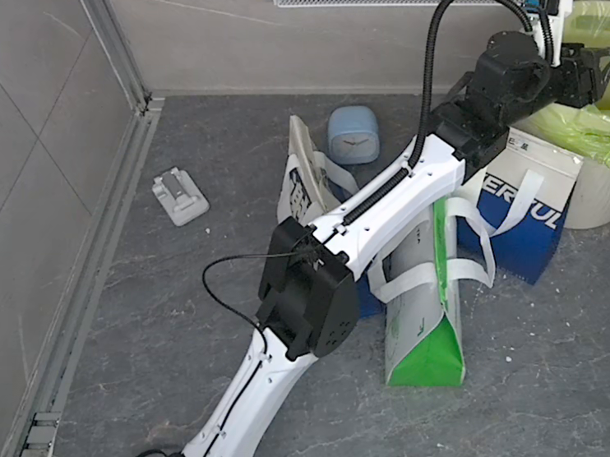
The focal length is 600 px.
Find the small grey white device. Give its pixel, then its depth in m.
(176, 191), 1.058 m
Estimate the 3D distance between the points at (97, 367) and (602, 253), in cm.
80.9
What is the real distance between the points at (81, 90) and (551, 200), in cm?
82.8
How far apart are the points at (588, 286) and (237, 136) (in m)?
0.694
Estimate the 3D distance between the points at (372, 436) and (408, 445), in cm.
5.2
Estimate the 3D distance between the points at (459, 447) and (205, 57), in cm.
83.7
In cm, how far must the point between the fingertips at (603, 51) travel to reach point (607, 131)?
10.7
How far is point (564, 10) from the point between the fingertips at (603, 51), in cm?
11.4
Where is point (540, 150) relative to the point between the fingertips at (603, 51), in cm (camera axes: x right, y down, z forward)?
-8.3, 13.1, 0.7
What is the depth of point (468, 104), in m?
0.702
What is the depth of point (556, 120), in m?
0.834
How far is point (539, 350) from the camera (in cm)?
89.8
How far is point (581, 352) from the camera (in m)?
0.894
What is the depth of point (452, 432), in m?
0.823
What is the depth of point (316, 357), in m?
0.595
